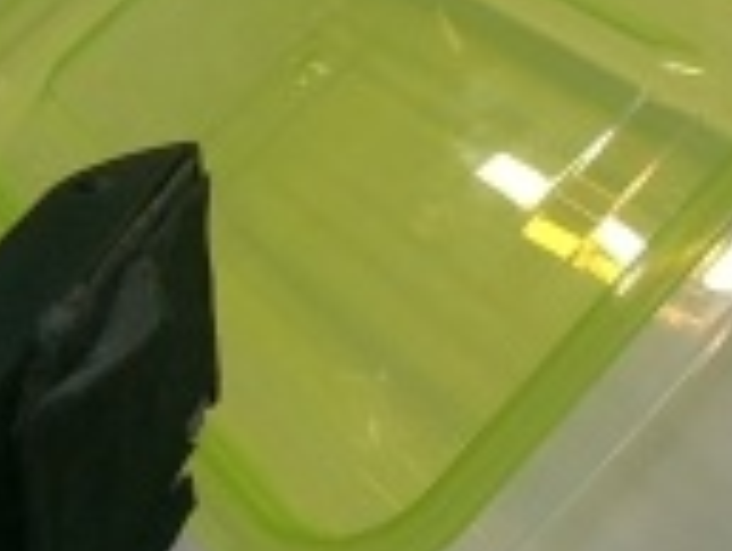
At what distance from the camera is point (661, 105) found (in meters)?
0.22

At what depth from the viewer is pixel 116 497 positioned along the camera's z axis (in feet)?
0.29

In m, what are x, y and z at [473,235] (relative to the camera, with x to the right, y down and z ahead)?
(0.020, -0.007, 0.221)

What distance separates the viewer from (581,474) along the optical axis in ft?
0.62

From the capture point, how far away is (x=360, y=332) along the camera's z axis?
222mm

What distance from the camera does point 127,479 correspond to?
0.290 feet

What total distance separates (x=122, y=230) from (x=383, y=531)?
6.8 centimetres

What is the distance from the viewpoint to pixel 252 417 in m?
0.22

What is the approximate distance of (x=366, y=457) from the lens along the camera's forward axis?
0.21 meters

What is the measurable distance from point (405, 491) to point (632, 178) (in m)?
0.07

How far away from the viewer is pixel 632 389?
0.632 ft

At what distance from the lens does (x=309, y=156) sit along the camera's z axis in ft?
0.81

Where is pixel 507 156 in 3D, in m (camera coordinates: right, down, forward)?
(0.027, -0.022, 0.227)

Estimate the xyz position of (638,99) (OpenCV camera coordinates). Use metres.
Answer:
(0.050, -0.032, 0.221)
